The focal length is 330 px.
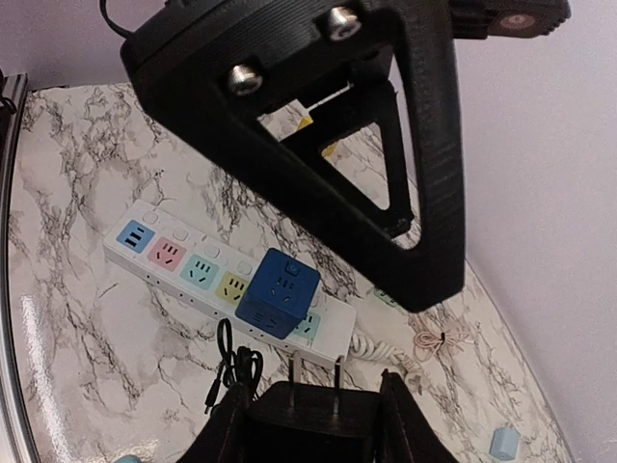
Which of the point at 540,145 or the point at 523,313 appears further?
the point at 523,313

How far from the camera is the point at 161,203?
16.22 inches

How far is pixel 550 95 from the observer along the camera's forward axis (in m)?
0.416

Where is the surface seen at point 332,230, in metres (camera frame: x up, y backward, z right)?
(0.000, -0.067, 0.006)

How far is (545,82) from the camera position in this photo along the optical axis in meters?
0.418

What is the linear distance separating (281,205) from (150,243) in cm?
32.0

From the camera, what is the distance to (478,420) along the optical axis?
1.271ft

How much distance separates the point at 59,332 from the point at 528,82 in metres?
0.757

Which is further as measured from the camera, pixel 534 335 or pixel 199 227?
pixel 534 335

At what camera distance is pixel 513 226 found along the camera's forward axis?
523 millimetres

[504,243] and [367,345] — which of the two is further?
[504,243]

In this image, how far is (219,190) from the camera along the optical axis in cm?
46.3

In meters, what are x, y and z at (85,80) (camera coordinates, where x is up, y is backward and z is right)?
(0.303, -0.533, -0.440)

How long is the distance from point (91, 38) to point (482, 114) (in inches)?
29.80

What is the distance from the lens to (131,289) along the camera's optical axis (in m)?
0.331

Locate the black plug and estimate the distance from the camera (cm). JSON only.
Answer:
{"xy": [314, 404], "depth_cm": 8.1}

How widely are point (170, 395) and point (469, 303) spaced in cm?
48.8

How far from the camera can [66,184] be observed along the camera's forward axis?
0.367 m
